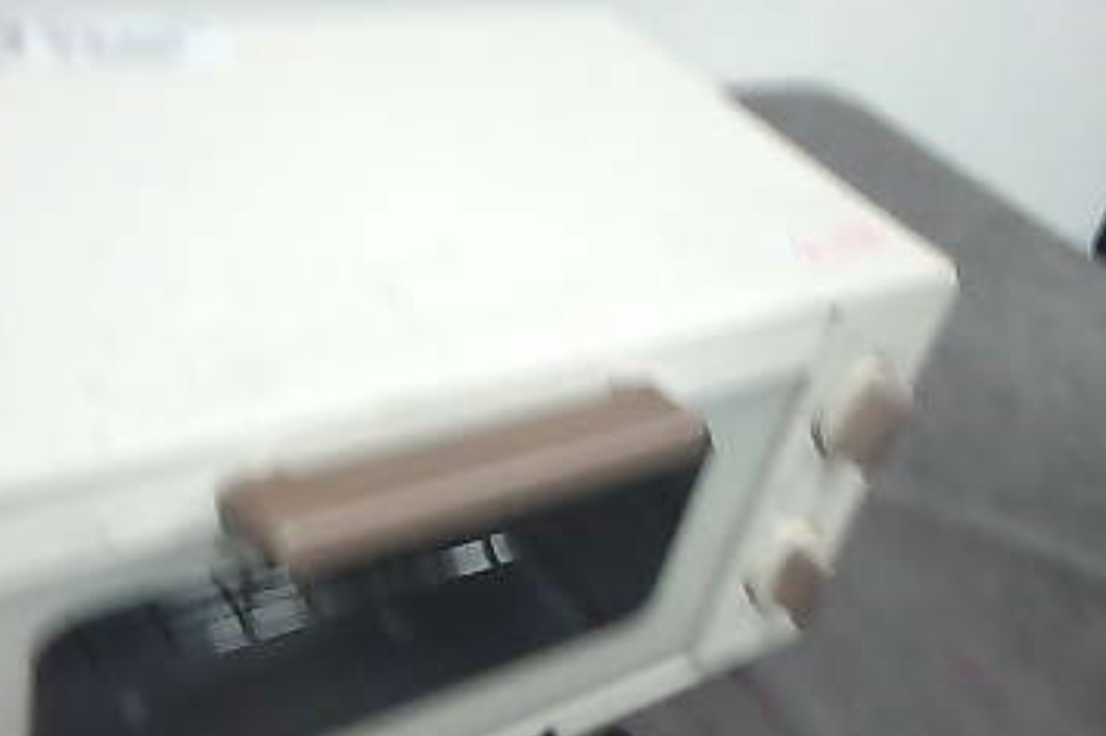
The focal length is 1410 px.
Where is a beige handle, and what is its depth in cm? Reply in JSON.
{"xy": [324, 520], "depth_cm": 32.3}
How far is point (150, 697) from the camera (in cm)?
36.2
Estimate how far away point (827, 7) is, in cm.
117.9
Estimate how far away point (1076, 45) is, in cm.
147.2
